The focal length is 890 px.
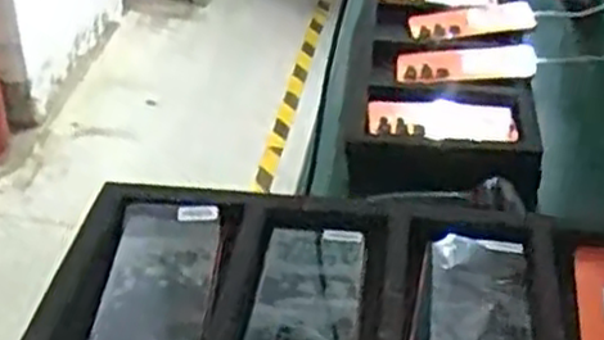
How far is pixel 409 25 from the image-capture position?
48.91 inches

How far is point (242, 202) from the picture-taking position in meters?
0.75

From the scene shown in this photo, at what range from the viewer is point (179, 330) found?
0.63m

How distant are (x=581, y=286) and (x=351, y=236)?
18.8 cm

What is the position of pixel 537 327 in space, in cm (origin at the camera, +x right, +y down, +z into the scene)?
(17.1, 11.5, 63.2)

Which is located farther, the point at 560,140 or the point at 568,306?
the point at 560,140

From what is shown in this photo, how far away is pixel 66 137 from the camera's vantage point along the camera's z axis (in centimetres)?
229.4

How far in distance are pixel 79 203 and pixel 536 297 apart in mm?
1579

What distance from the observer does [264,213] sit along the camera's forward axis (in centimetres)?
74.7

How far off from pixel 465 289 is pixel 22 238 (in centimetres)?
149.6

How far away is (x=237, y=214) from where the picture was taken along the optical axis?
74.5 cm

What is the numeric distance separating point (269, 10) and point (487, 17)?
1674 millimetres

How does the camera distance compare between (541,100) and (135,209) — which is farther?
(541,100)

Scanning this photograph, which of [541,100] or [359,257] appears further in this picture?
[541,100]

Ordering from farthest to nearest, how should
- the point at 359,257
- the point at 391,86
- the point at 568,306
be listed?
the point at 391,86, the point at 359,257, the point at 568,306

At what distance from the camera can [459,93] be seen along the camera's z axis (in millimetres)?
1068

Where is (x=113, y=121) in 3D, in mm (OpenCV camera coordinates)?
(-469, -123, 2362)

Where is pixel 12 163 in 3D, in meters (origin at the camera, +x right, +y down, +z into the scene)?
(-0.668, -0.015, 2.215)

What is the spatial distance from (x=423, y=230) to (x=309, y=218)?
0.10m

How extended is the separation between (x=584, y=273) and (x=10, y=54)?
171.1 cm

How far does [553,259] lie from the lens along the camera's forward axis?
2.281ft

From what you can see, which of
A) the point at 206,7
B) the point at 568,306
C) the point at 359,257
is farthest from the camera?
the point at 206,7

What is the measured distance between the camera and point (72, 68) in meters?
2.40
